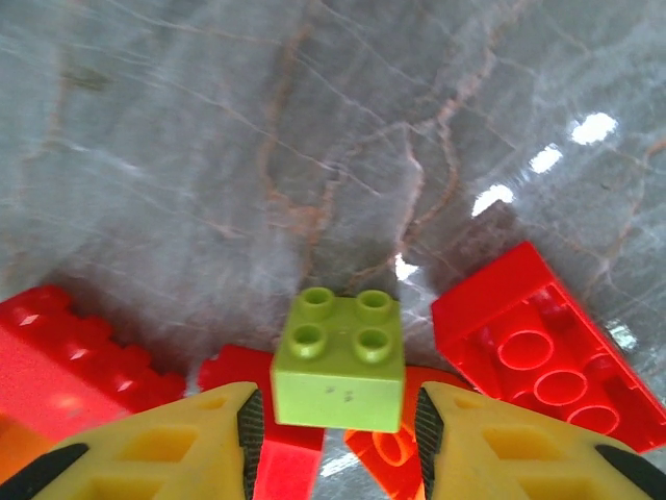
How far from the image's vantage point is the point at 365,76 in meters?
0.093

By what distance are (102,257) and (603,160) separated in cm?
14.1

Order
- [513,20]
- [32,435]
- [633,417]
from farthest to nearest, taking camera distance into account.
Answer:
[32,435]
[633,417]
[513,20]

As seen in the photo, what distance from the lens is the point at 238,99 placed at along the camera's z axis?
9.8 cm

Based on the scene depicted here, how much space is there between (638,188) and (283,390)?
9.9 centimetres

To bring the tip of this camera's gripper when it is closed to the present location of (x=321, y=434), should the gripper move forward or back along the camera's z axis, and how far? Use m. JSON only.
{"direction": "forward", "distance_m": 0.018}

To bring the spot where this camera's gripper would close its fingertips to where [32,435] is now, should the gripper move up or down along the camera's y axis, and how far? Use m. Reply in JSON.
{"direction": "down", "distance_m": 0.036}

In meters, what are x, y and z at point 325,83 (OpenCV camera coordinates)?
(-0.003, -0.038, 0.094)

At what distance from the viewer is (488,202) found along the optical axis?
0.104 meters

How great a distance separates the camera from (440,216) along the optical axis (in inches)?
4.20

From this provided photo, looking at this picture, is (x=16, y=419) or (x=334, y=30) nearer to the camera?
(x=334, y=30)

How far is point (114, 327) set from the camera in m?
0.138

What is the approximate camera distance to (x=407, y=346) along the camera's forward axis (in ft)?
0.422

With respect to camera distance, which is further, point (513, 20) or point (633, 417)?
point (633, 417)

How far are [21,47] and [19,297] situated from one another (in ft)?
0.221

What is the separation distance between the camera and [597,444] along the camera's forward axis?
6.3 cm

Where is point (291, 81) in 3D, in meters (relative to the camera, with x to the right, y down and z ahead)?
(-0.011, -0.038, 0.095)

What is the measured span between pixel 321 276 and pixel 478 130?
58 millimetres

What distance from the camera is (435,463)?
7.8cm

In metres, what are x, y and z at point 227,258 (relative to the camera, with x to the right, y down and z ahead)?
(-0.032, 0.004, 0.120)

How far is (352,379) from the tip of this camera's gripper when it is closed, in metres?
0.005

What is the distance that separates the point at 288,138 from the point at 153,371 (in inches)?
3.88

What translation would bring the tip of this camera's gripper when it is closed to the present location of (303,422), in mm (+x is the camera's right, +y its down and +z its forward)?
(-9, 10, 10)

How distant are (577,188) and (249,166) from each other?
0.082 meters

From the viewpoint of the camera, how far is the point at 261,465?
113 millimetres

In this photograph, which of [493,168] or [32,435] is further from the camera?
[32,435]

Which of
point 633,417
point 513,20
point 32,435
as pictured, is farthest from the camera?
point 32,435
